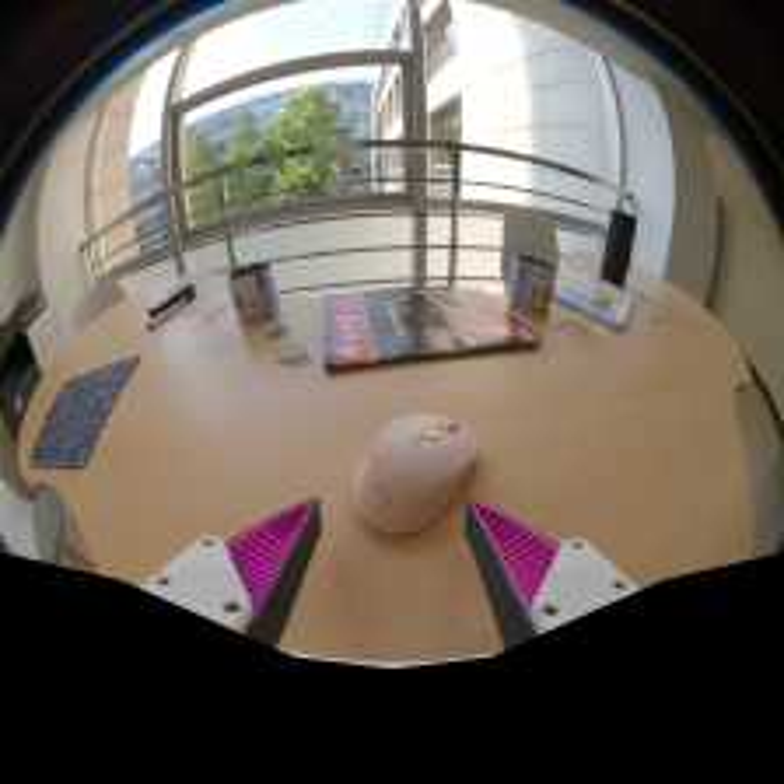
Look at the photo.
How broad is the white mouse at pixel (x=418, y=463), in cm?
Somewhere near 6.1 cm.
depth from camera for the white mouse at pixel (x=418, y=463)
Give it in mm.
The camera is 204 mm from the white mouse at pixel (x=418, y=463).
